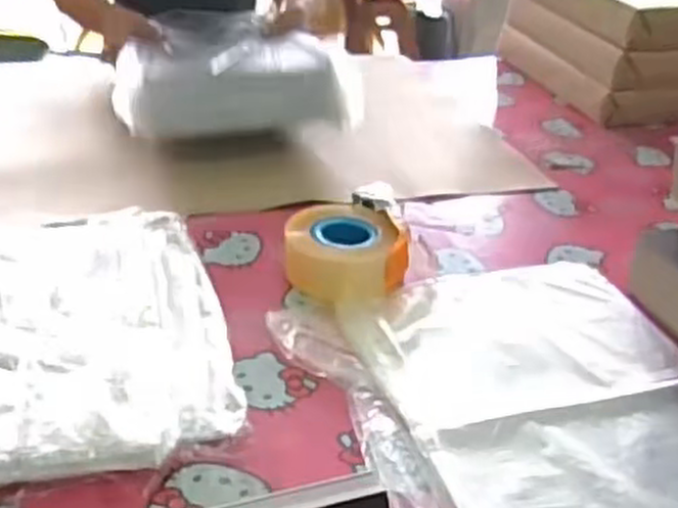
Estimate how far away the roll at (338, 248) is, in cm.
90.3
